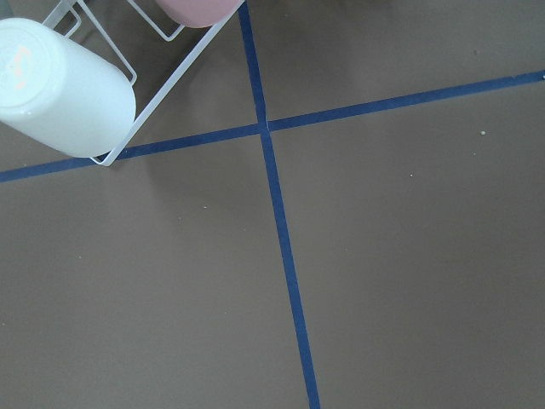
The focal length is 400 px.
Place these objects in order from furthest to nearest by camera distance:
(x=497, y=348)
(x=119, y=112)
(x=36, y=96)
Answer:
1. (x=497, y=348)
2. (x=119, y=112)
3. (x=36, y=96)

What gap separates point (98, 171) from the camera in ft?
1.231

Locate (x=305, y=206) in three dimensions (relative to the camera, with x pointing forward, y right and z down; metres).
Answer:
(0.368, 0.030, 0.000)

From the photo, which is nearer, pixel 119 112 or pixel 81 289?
pixel 119 112

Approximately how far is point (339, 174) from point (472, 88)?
5.73 inches

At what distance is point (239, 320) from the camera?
36.7 cm

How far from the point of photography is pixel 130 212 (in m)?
0.373

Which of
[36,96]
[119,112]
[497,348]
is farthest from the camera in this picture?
[497,348]

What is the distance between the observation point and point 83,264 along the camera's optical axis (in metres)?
0.373

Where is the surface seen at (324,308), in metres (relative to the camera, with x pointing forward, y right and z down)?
(0.364, 0.047, 0.093)

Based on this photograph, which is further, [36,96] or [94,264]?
[94,264]

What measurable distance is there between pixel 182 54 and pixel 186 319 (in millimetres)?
248

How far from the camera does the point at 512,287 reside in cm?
35.9

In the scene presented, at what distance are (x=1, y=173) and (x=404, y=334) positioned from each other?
1.342ft

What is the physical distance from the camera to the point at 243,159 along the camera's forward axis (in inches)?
14.60

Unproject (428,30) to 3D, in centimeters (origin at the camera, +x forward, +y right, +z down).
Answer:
(36.8, 14.5, -16.4)

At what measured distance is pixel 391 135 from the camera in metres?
0.366

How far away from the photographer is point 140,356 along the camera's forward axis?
0.369m

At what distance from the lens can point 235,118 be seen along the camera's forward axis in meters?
0.372

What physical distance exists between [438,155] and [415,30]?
0.119m

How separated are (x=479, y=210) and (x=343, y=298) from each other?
0.148 meters

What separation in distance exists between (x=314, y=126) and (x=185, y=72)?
13.3 cm
